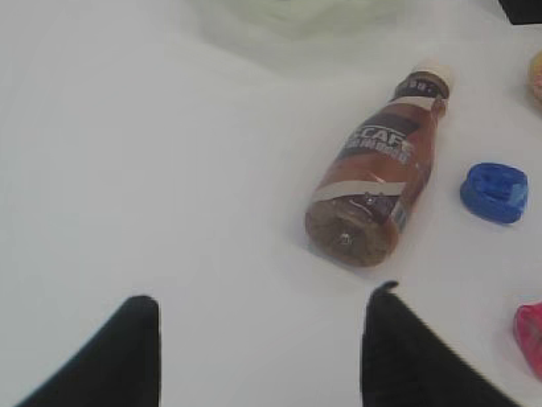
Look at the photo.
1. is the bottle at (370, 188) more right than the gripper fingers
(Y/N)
Y
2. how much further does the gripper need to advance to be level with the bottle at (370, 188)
~24.2 cm
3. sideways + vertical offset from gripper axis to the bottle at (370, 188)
right 6.6 cm, down 7.0 cm
